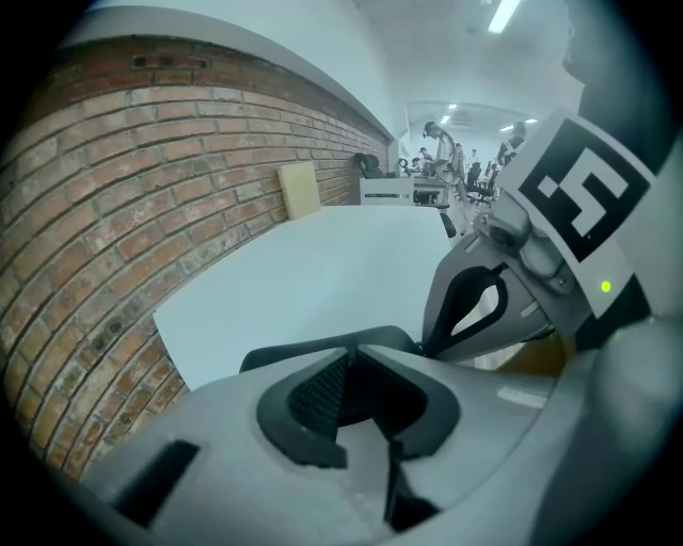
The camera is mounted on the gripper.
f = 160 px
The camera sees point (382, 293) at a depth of 9.8 inches.
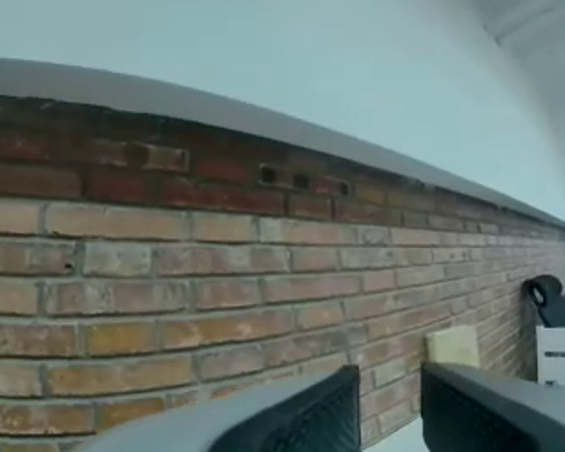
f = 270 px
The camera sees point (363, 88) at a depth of 22.0 inches.
